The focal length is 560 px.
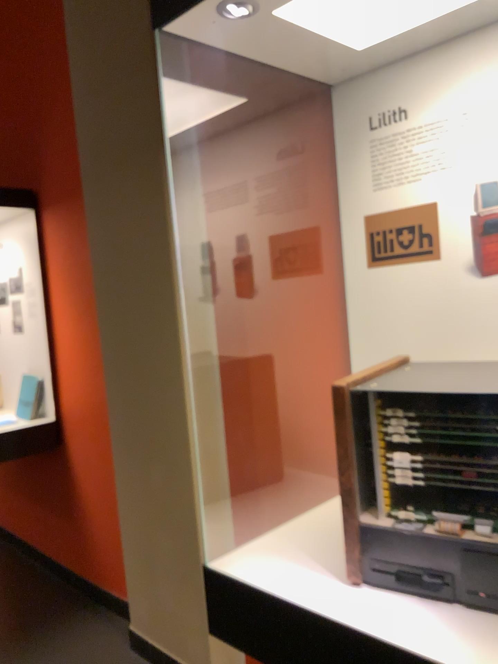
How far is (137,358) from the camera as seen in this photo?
211 centimetres

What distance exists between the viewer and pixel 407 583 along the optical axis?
988 millimetres

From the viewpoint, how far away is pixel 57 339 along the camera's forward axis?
2861mm

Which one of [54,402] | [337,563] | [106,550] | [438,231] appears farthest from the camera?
[54,402]

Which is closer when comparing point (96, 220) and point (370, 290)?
point (370, 290)

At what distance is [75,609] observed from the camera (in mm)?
2732

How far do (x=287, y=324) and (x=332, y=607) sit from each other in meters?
0.92

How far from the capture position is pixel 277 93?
168cm

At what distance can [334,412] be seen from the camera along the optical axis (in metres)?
1.03

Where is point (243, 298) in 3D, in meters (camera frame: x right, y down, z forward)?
(-0.01, -0.05, 1.04)

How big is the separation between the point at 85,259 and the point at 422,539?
2028 mm

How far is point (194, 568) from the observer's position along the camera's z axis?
196 centimetres

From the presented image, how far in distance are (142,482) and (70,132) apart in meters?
1.62

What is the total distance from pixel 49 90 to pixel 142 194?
1.10 meters

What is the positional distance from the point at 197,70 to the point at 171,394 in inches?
43.7

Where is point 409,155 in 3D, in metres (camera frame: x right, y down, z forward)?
(0.39, -0.41, 1.36)

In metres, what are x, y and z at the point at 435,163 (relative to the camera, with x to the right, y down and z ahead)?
(0.44, -0.38, 1.32)

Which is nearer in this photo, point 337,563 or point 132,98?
point 337,563

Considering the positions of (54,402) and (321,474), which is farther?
(54,402)

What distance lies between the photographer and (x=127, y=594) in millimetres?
2346

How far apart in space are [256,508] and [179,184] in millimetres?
1164

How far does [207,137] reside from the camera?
1.94 meters

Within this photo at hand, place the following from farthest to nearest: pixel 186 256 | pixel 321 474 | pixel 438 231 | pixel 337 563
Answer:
pixel 186 256, pixel 321 474, pixel 438 231, pixel 337 563
